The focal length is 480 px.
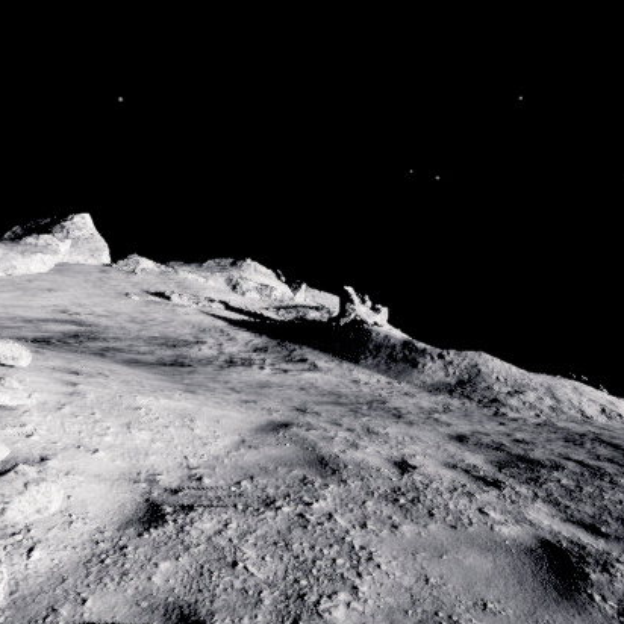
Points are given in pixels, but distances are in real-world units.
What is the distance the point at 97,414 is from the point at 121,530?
2.13 m

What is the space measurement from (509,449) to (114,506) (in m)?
7.14

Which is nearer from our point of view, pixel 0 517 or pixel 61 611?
pixel 61 611

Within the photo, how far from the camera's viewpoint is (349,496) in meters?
4.37

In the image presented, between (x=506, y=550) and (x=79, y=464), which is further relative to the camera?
(x=79, y=464)

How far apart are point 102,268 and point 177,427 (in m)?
44.8

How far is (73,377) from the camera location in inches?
248

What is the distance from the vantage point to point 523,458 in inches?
304

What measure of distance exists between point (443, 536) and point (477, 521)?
59 cm

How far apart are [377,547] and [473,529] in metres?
1.05

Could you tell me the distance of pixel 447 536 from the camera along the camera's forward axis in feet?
12.2

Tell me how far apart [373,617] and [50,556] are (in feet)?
6.26

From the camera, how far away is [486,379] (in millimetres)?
26239

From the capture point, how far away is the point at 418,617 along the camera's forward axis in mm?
2583

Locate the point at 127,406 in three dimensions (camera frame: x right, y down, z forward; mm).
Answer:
(-2154, 1131, 5560)

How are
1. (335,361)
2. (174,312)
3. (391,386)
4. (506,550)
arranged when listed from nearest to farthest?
(506,550) → (391,386) → (335,361) → (174,312)

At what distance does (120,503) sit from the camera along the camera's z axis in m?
3.51

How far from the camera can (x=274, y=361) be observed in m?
25.2

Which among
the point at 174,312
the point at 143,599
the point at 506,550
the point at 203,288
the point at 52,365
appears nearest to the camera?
the point at 143,599

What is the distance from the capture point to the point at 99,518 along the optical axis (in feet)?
10.6

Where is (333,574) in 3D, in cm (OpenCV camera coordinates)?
(14, 169, 293)

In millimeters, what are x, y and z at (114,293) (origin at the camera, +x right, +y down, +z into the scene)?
(-14692, -1207, 36219)

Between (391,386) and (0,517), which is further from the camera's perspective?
(391,386)
